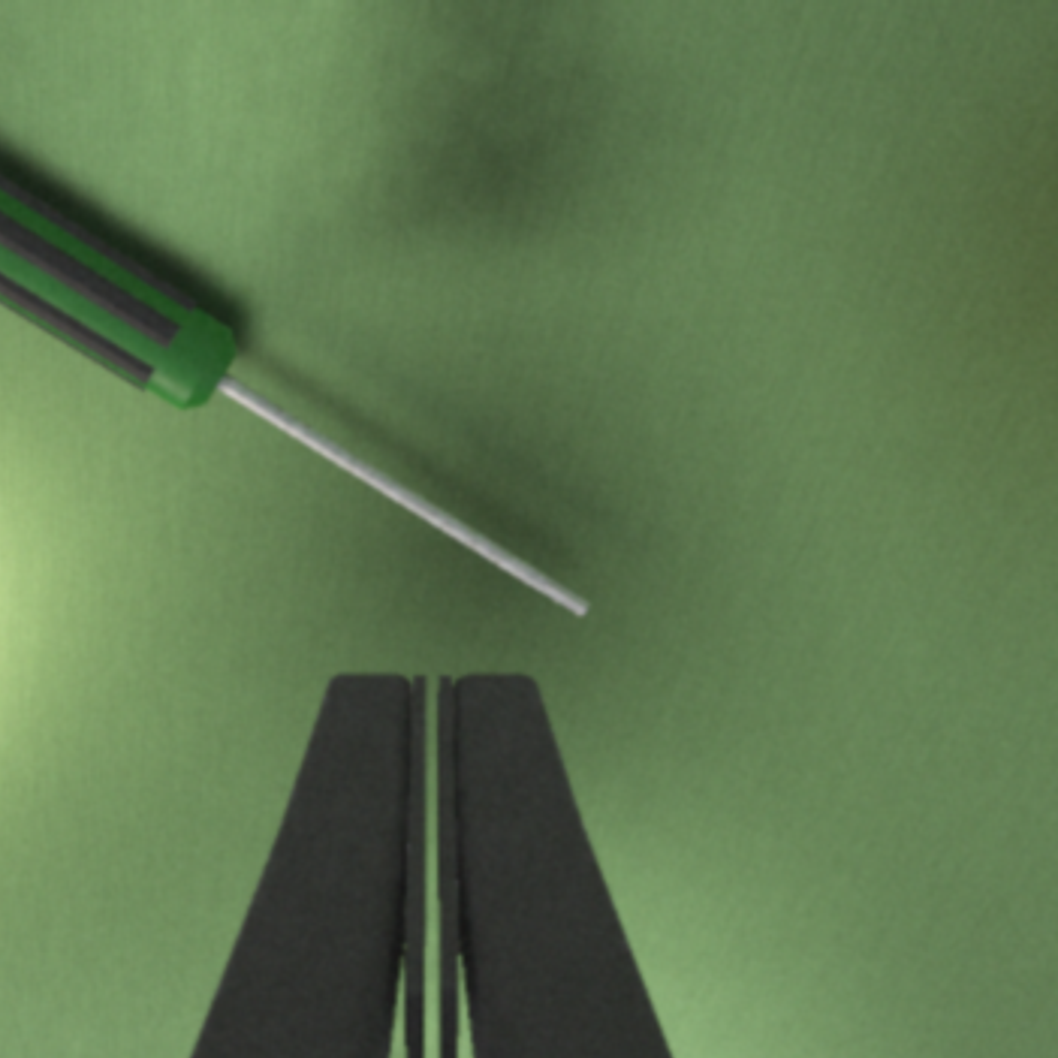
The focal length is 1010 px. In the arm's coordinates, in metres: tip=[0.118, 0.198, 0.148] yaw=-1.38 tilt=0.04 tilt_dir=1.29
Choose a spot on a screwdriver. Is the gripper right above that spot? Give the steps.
Screwdriver: at (91, 296)
Spot straight below the gripper: (456, 328)
Error right in the picture ~ -0.058 m
Error up in the picture ~ 0.010 m
Picture right, in the arm's axes = (cos(yaw), sin(yaw)) = (cos(-1.38), sin(-1.38)) = (0.190, -0.982)
Picture up, in the arm's axes = (-sin(yaw), cos(yaw)) = (0.982, 0.190)
Move = error right * picture right + error up * picture up = -0.058 * (0.190, -0.982) + 0.010 * (0.982, 0.190) = (-0.001, 0.059) m
Goal = tip + move = (0.118, 0.198) + (-0.001, 0.059) = (0.117, 0.257) m
Length of the move = sqrt((-0.001)**2 + 0.059**2) = 0.059 m
Lined up (within 0.02 m)? 0.059 >= 0.02, so no
